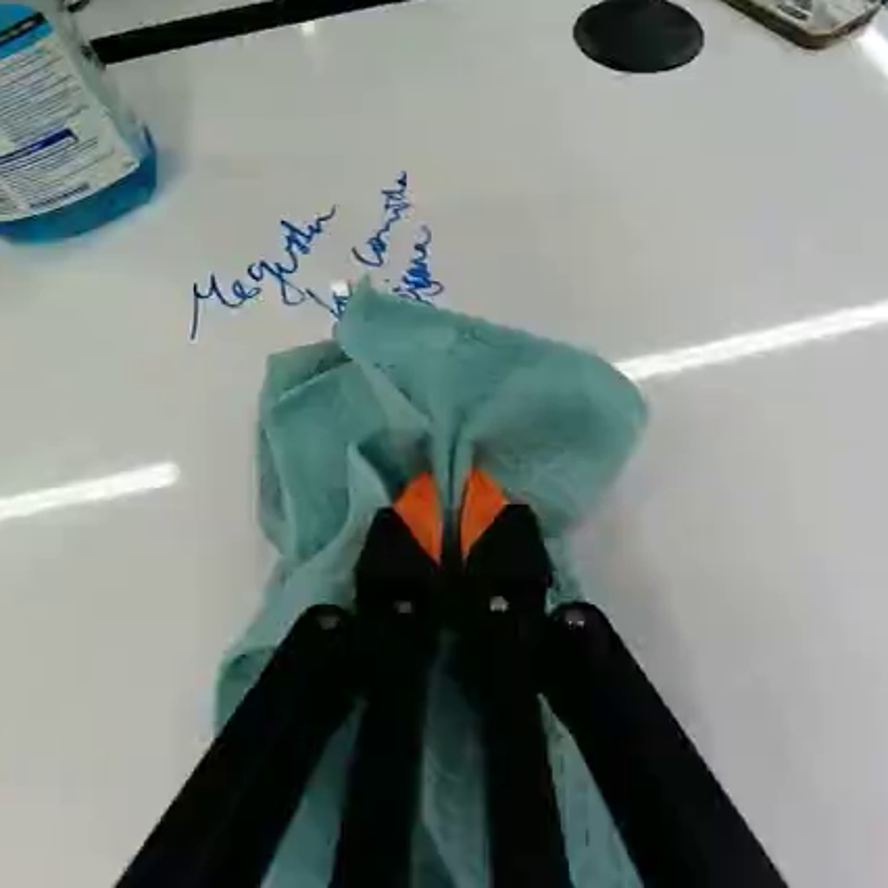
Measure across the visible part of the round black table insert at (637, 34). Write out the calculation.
Actual size ≈ 9.1 cm
Edge pixels: (574, 34), (703, 34)
Size in the image = 703 - 574 = 129 px
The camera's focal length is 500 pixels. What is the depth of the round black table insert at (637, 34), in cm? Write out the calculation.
Distance from the camera = focal length · actual size / size in the image = 500 · 9.1 / 129 = 35.3 cm
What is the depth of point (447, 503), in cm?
15.7
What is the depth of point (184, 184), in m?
0.31
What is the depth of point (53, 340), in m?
0.27
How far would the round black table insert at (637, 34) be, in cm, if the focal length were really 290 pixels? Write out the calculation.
Distance from the camera = focal length · actual size / size in the image = 290 · 9.1 / 129 = 20.5 cm
